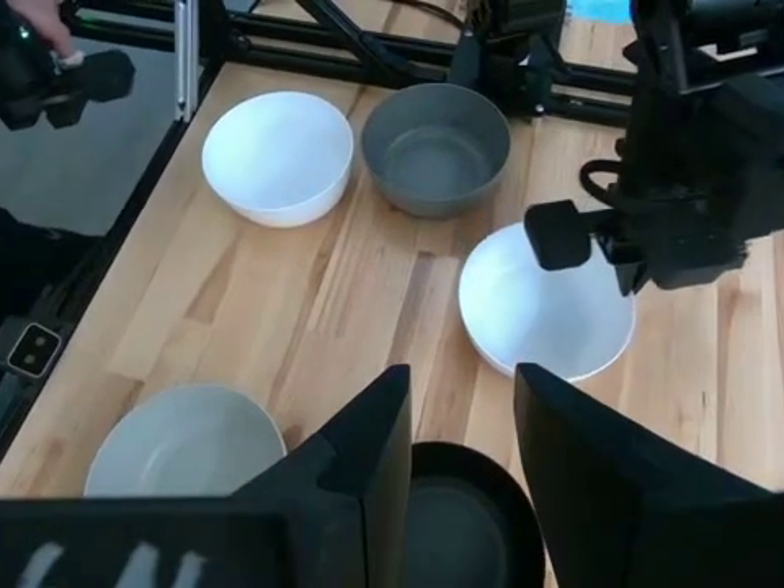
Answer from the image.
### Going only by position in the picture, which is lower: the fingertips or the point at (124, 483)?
The point at (124, 483).

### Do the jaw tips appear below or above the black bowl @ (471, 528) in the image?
Above.

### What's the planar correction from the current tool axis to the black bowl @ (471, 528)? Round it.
Right 3 centimeters, then down 27 centimeters.

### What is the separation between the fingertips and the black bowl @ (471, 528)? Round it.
36 centimeters.

